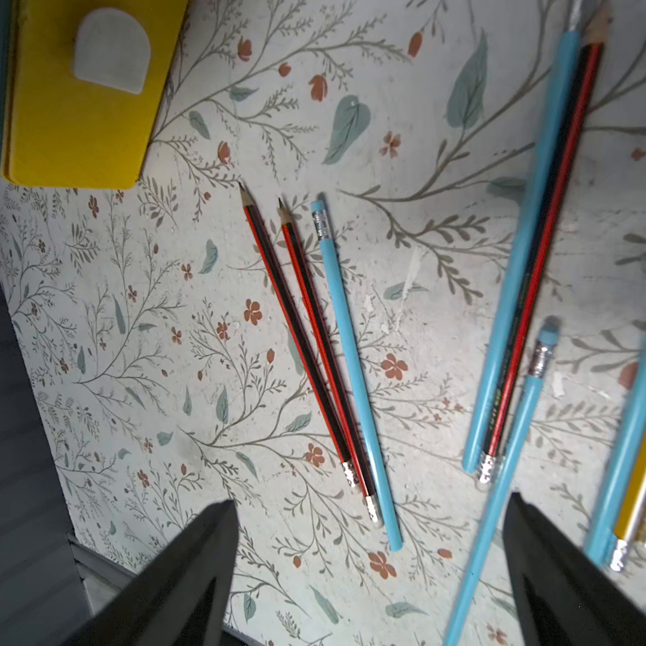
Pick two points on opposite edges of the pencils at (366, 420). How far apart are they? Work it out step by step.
Physical span ≈ 18.9 cm
Opposite edges: (316, 200), (396, 551)
Apparent span = √((396 - 316)² + (551 - 200)²) = 360 px
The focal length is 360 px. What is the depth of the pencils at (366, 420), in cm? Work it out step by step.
Distance from the camera = focal length · physical span / apparent span = 360 · 18.9 / 360 = 18.9 cm
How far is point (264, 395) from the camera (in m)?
0.25
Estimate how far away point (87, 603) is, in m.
0.56
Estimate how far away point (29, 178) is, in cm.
21.6
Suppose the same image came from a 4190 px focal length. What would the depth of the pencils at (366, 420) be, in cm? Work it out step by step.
Distance from the camera = focal length · physical span / apparent span = 4190 · 18.9 / 360 = 220.0 cm
